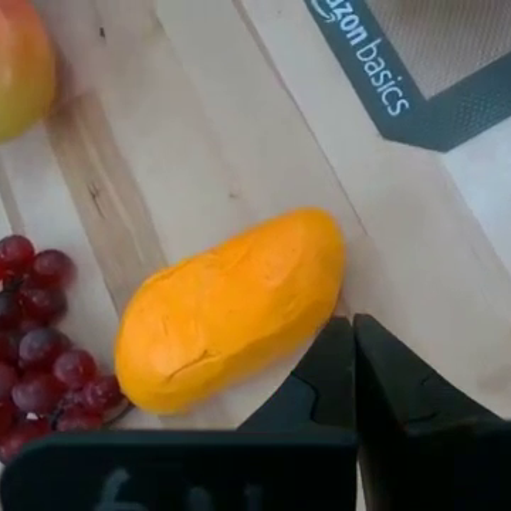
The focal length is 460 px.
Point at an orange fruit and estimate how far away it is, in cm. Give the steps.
Pixel: (232, 307)
Edges: (115, 371), (344, 250)
Size in the image = sqrt((344 - 115)^2 + (371 - 250)^2) = 259 px
Physical size ≈ 10.6 cm
Depth = focal length * physical size / size in the image = 460 * 10.6 / 259 = 18.8 cm
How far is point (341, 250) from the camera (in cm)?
18.4
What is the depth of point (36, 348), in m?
0.210
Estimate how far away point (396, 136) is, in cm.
20.9
